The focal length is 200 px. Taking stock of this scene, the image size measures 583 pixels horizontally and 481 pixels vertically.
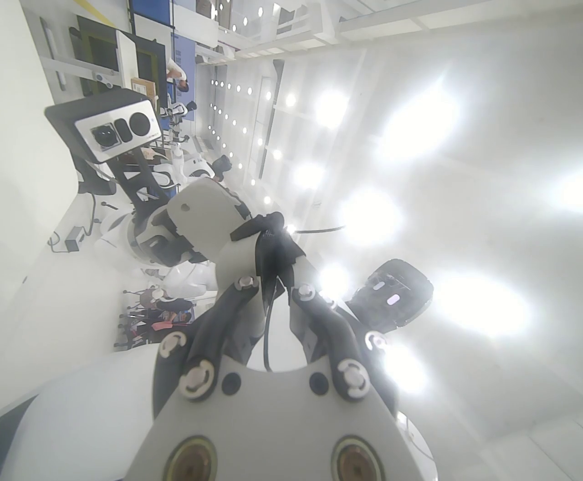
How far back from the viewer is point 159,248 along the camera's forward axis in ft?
0.532

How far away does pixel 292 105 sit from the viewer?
4.982m

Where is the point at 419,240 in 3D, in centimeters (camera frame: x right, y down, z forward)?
(215.7, 2.9, 314.5)

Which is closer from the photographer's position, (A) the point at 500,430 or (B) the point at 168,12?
(A) the point at 500,430

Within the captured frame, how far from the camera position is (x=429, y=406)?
311.4cm

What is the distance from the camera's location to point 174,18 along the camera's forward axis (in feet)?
13.821

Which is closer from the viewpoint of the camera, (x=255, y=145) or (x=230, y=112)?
(x=255, y=145)

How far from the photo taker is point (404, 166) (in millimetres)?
3271

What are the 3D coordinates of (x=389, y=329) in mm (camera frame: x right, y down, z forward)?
(305, 253, 570)

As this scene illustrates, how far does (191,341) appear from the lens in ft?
0.243

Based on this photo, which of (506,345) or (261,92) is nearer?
(506,345)

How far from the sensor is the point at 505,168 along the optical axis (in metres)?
2.423

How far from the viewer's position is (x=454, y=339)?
9.420 ft

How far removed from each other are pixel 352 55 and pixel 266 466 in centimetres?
542.4

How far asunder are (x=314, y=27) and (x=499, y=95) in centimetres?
355.2

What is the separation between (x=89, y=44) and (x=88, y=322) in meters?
2.871

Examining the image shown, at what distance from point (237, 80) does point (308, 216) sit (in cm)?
495.4

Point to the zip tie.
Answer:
[319, 229]
